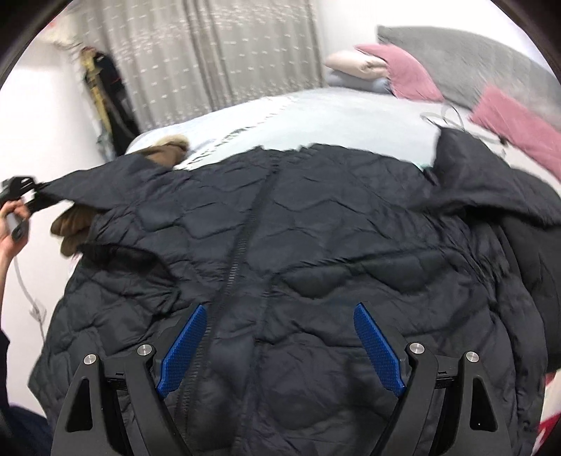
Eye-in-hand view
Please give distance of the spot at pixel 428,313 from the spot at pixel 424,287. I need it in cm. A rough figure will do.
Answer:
Roughly 3 cm.
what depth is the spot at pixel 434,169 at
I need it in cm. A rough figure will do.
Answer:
28 cm.
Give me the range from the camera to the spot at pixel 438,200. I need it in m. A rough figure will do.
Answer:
It's about 0.21 m away.
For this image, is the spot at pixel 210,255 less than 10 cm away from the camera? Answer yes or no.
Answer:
no
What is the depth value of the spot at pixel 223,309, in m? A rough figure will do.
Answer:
Approximately 0.20 m.
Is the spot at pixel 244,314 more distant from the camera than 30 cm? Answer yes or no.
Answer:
no
